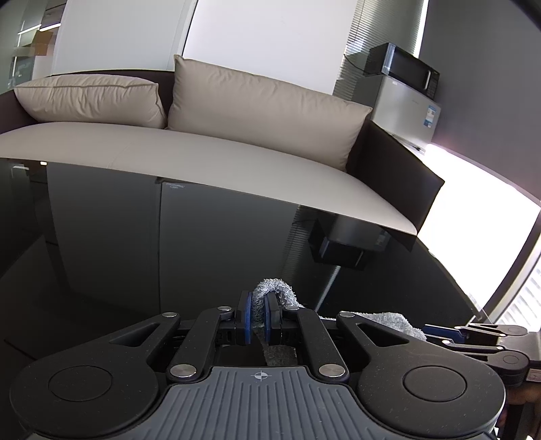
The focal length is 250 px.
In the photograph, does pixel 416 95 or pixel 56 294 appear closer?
pixel 56 294

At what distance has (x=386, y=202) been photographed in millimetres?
934

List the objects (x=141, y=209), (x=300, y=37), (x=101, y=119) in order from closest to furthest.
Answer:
(x=141, y=209), (x=101, y=119), (x=300, y=37)

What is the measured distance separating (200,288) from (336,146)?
111.2 cm

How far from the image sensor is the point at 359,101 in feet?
4.766

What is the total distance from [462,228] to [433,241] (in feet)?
0.841

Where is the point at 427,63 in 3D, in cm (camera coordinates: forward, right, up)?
(124.9, 128.7, 130.6)

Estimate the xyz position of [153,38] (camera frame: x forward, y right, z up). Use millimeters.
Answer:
(1062, -615, 1161)

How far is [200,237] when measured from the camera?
1.111 ft

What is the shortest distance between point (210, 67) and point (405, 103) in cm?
112.8

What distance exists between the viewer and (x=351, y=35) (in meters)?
1.389

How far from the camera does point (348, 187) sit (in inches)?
35.78

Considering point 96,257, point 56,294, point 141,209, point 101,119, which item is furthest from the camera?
point 101,119

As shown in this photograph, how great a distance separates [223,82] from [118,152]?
0.612 metres

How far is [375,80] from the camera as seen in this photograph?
4.025 ft

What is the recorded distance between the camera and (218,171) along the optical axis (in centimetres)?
68.0

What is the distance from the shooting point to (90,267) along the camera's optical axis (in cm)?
23.8

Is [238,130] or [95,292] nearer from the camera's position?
[95,292]

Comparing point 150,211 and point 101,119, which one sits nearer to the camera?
point 150,211

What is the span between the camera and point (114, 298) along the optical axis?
0.705 feet

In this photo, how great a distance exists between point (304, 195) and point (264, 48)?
3.498 ft

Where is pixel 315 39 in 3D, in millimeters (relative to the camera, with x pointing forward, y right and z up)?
(1113, 337, 1136)

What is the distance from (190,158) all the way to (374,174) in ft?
2.837
